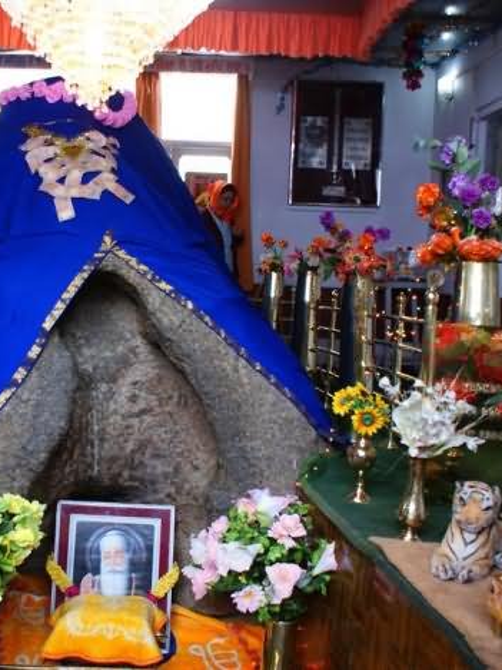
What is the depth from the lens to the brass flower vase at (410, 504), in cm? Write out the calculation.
Opposite edges: (412, 457), (412, 541)
True size across the line of sight ~ 20.5 cm
Size in pixels = 541 - 457 = 84 px
Focal length ~ 900 px
Distance from the camera = focal length * true size / size in pixels = 900 * 20.5 / 84 = 219.6 cm
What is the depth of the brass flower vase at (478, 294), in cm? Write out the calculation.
Opposite edges: (477, 261), (477, 326)
True size across the line of sight ~ 18.9 cm
Size in pixels = 326 - 261 = 65 px
Distance from the camera = focal length * true size / size in pixels = 900 * 18.9 / 65 = 261.7 cm
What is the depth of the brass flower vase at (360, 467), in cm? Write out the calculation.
Opposite edges: (363, 436), (354, 503)
True size across the line of sight ~ 19.9 cm
Size in pixels = sqrt((363 - 354)**2 + (503 - 436)**2) = 68 px
Distance from the camera = focal length * true size / size in pixels = 900 * 19.9 / 68 = 263.4 cm
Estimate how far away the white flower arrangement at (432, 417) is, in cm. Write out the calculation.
Opposite edges: (379, 380), (483, 442)
True size across the line of sight ~ 29.4 cm
Size in pixels = sqrt((483 - 379)**2 + (442 - 380)**2) = 121 px
Distance from the camera = focal length * true size / size in pixels = 900 * 29.4 / 121 = 218.7 cm
